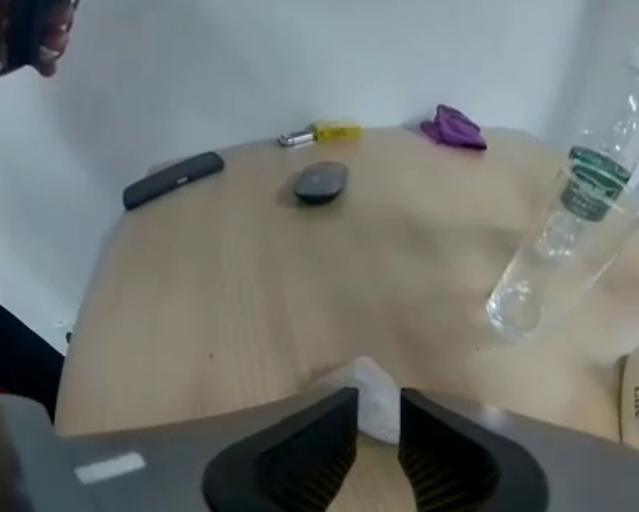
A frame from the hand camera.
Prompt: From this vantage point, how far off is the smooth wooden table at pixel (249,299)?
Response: It's roughly 21.4 centimeters from the lens.

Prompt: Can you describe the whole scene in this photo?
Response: A light wooden table stands against a pale wall, seen from a camera above a dark gripper. Several items are spread over it, including a dark case-like object, a computer mouse, a yellow item with a metallic end, a crumpled purple cloth, a clear cup and a plastic bottle. A whitish object sits by the gripper's jaws, and part of a hand shows in the top left corner.

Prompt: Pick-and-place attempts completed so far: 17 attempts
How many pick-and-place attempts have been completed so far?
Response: So far, 17 attempts have been completed.

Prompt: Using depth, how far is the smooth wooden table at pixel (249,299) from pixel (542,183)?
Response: Close to 50.3 centimeters.

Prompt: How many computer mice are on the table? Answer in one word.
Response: One

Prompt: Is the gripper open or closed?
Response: Partly open

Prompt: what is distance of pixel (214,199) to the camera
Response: It's 34.6 centimeters away.

